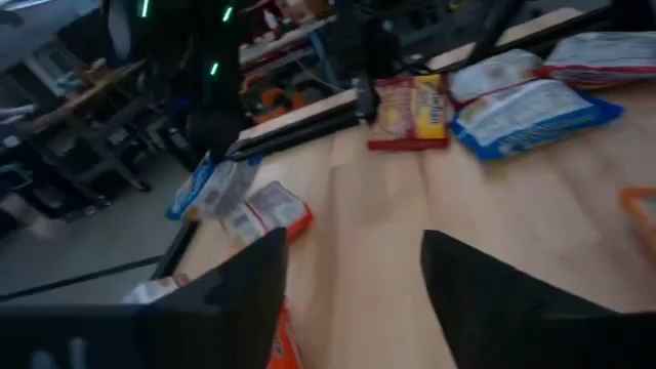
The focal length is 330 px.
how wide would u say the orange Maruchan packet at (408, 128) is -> 10.5 centimeters
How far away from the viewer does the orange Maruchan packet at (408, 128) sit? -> 47.8 centimeters
